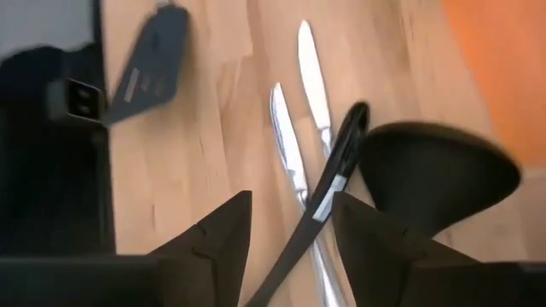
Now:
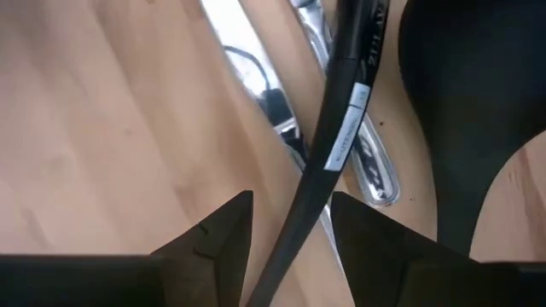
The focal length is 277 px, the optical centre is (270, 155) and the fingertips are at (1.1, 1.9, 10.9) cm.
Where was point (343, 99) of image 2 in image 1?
[327, 181]
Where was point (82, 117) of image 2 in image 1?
[197, 161]
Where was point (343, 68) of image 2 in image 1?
[332, 165]
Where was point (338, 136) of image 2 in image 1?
[323, 200]
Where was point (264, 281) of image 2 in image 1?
[266, 285]
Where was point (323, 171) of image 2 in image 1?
[312, 219]
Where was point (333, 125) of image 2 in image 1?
[321, 193]
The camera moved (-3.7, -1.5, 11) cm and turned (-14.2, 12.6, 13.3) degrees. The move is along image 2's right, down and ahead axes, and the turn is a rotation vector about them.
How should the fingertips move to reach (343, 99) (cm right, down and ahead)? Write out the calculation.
Same point in image 1: (327, 181)
Lens distortion: small
With the camera's turn undone = (327, 181) rotated by (14.2, -12.6, -13.3) degrees = (262, 106)
Parallax in x = 262 - 343 = -81 px
Pixels from centre = 262 - 270 = -8 px
Depth = (focal length * move right - pixels from centre * move ahead) / parallax = (277 * (-3.7) - (-8) * 11) / (-81) = (-1024.9 - (-88)) / (-81) = -936.9 / (-81) = 11.6 cm
Right of the camera = (x - centre x) * depth / focal length = (343 - 270) * 11.6 / 277 = 3.1 cm
Down from the camera = (y - centre y) * depth / focal length = (99 - 155) * 11.6 / 277 = -2.3 cm
Offset = (right, down, depth) - fingertips = (3.1, -2.3, 11.6) - (1.1, 1.9, 10.9) = (2.0, -4.2, 0.7) cm
Between the fingers? no
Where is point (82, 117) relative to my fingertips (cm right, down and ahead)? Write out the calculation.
Same point in image 1: (197, 161)
Lens distortion: small
With the camera's turn undone = (197, 161) rotated by (14.2, -12.6, -13.3) degrees = (120, 115)
Parallax in x = 120 - 82 = 38 px
Pixels from centre = 120 - 270 = -150 px
Depth = (focal length * move right - pixels from centre * move ahead) / parallax = (277 * (-3.7) - (-150) * 11) / 38 = (-1024.9 - (-1650)) / 38 = 625.1 / 38 = 16.4 cm
Right of the camera = (x - centre x) * depth / focal length = (82 - 270) * 16.4 / 277 = -11.1 cm
Down from the camera = (y - centre y) * depth / focal length = (117 - 155) * 16.4 / 277 = -2.2 cm
Offset = (right, down, depth) - fingertips = (-11.1, -2.2, 16.4) - (1.1, 1.9, 10.9) = (-12.2, -4.1, 5.5) cm
Between the fingers? no
